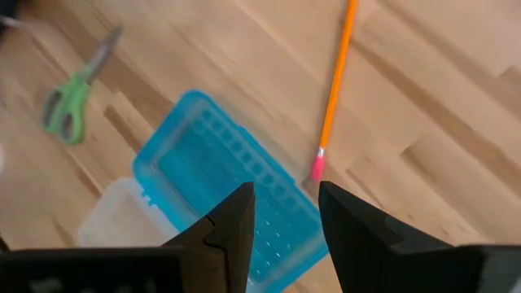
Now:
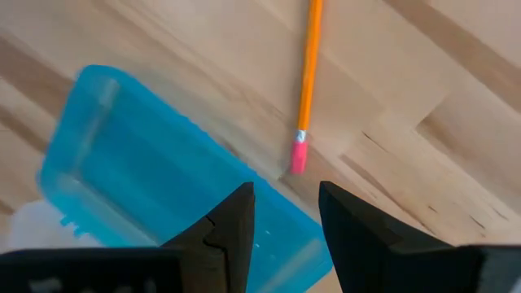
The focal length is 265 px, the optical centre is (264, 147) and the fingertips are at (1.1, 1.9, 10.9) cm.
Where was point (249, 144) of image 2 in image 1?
[283, 155]
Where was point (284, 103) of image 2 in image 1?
[310, 130]
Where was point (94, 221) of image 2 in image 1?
[161, 197]
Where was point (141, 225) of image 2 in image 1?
[190, 206]
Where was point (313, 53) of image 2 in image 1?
[333, 98]
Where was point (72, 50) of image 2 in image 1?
[177, 81]
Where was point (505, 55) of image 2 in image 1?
[458, 115]
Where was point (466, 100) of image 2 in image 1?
[433, 140]
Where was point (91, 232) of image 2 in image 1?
[157, 204]
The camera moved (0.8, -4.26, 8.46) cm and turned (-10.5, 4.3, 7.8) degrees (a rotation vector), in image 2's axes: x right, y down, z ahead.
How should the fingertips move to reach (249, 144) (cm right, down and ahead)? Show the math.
Same point in image 1: (283, 155)
Lens distortion: small
With the camera's turn undone = (283, 155) rotated by (10.5, -4.3, -7.8) degrees = (261, 105)
Parallax in y = 105 − 144 = -39 px
Pixels from centre = 105 − 147 = -42 px
Depth = (focal length × move down − pixels from centre × move ahead) ÷ parallax = (265 × (-4.26) − (-42) × 8.46) ÷ (-39) = (-1128.9 − (-355.32)) ÷ (-39) = -773.58 ÷ (-39) = 19.8 cm
Right of the camera = (x − centre x) × depth ÷ focal length = (249 − 264) × 19.8 ÷ 265 = -1.1 cm
Down from the camera = (y − centre y) × depth ÷ focal length = (144 − 147) × 19.8 ÷ 265 = -0.2 cm
Offset = (right, down, depth) − fingertips = (-1.1, -0.2, 19.8) − (1.1, 1.9, 10.9) = (-2.2, -2.1, 8.9) cm
Between the fingers? no
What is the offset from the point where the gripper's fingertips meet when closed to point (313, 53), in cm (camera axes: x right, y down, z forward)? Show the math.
Same point in image 1: (333, 98)
Lens distortion: small
With the camera's turn undone = (333, 98) rotated by (10.5, -4.3, -7.8) degrees = (304, 39)
Parallax in y = 39 − 53 = -14 px
Pixels from centre = 39 − 147 = -108 px
Depth = (focal length × move down − pixels from centre × move ahead) ÷ parallax = (265 × (-4.26) − (-108) × 8.46) ÷ (-14) = (-1128.9 − (-913.68)) ÷ (-14) = -215.22 ÷ (-14) = 15.4 cm
Right of the camera = (x − centre x) × depth ÷ focal length = (313 − 264) × 15.4 ÷ 265 = 2.8 cm
Down from the camera = (y − centre y) × depth ÷ focal length = (53 − 147) × 15.4 ÷ 265 = -5.5 cm
Offset = (right, down, depth) − fingertips = (2.8, -5.5, 15.4) − (1.1, 1.9, 10.9) = (1.7, -7.4, 4.5) cm
Between the fingers? no
